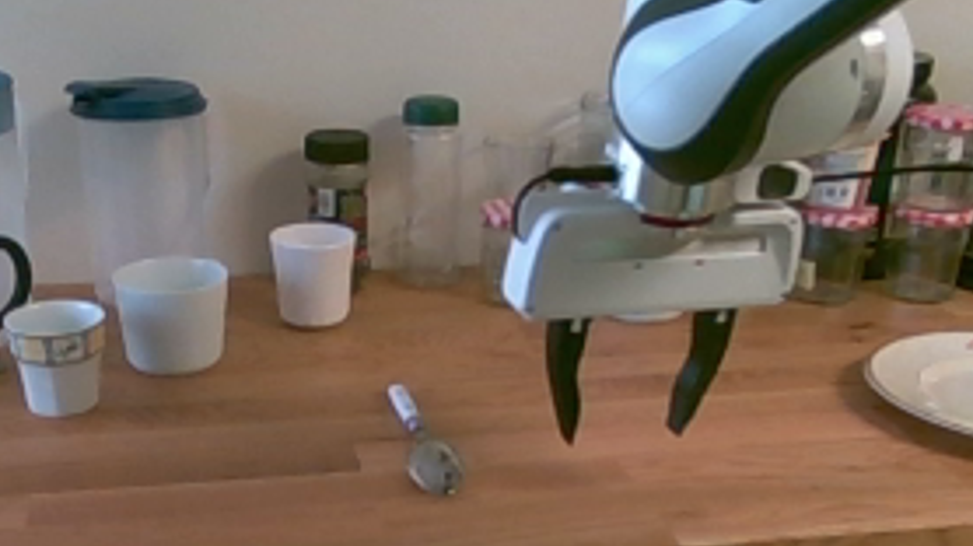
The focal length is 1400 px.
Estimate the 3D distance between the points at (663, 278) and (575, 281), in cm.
6.2
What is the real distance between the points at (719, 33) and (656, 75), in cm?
3.8
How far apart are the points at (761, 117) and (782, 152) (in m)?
0.046
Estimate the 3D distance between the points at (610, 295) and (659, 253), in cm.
4.1
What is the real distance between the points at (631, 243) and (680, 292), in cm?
5.3
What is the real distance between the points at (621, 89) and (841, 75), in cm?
11.4
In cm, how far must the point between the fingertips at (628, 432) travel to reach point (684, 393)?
4.7
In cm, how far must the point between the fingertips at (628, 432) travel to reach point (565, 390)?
6.7
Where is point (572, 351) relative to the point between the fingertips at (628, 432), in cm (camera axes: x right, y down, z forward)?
-4.8, -5.2, -6.0
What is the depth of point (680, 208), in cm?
85.3
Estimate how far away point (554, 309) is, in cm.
88.7
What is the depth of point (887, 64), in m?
0.746
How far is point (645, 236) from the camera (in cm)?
88.5
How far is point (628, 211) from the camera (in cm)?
87.1
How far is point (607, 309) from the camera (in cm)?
89.9
